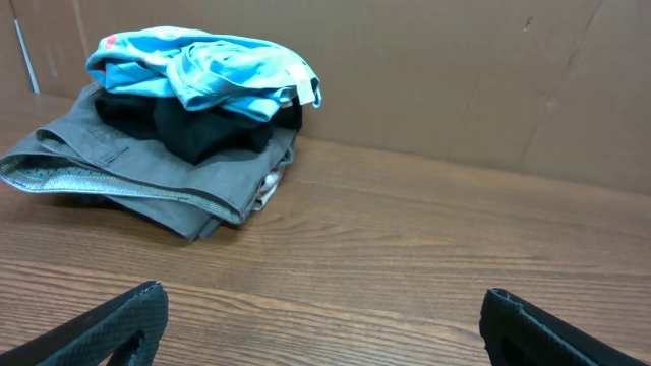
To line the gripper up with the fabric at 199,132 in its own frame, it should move 124 millimetres to the left and 25 millimetres down.
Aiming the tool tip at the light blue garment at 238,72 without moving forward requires 90 millimetres to the left and 26 millimetres up.
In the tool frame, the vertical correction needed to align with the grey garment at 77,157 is 40 millimetres down.
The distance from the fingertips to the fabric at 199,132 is 272 millimetres.
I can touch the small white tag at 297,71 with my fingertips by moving 34 millimetres to the left, 20 millimetres up and 331 millimetres forward.
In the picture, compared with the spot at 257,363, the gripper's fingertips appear higher.
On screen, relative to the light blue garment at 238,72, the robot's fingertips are lower.
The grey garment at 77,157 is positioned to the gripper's left.
